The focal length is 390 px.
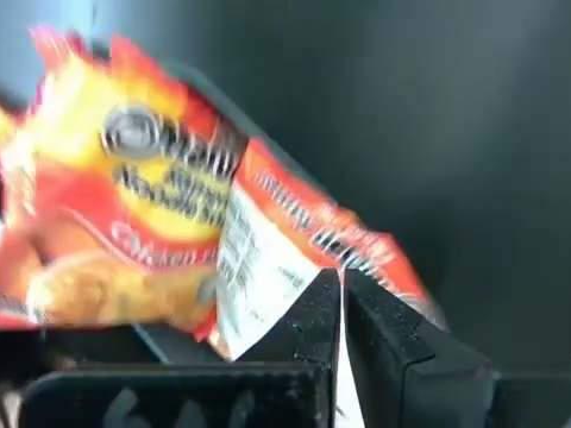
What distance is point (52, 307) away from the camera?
6.56 inches

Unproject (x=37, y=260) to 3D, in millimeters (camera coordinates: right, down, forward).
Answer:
(-104, 20, 166)

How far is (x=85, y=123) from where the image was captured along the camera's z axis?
0.158 meters

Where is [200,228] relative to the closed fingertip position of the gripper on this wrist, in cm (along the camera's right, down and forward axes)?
(-5.7, -1.3, 8.1)

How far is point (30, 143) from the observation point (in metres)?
0.159

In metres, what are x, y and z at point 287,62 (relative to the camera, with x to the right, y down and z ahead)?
(0.001, -0.101, 0.258)

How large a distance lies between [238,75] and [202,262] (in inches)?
5.51

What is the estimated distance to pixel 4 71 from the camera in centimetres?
33.7

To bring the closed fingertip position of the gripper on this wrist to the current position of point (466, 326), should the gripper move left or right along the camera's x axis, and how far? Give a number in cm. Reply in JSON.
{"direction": "right", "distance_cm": 9.4}

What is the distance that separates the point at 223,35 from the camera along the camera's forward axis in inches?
10.72

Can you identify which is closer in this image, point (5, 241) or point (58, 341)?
point (5, 241)

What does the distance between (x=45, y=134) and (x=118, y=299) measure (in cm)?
7.7

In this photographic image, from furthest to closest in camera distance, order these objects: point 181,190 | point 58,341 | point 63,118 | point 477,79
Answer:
point 58,341 → point 477,79 → point 181,190 → point 63,118

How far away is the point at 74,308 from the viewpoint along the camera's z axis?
17.1 centimetres

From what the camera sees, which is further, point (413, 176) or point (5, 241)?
point (413, 176)

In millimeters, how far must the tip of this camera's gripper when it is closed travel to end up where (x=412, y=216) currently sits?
142

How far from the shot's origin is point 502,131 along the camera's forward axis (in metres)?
0.218

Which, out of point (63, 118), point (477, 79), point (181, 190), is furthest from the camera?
point (477, 79)

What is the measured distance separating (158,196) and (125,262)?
0.035 m

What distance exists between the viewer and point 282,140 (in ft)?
0.855

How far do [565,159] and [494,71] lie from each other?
0.212 ft

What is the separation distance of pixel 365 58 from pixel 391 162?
68mm

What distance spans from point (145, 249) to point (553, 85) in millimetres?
236

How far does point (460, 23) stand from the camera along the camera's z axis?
224mm

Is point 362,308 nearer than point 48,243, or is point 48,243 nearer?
point 362,308

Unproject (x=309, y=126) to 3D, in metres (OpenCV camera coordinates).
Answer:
(0.016, -0.057, 0.254)

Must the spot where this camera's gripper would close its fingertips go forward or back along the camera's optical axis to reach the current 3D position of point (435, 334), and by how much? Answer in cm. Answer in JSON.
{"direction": "back", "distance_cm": 4.2}
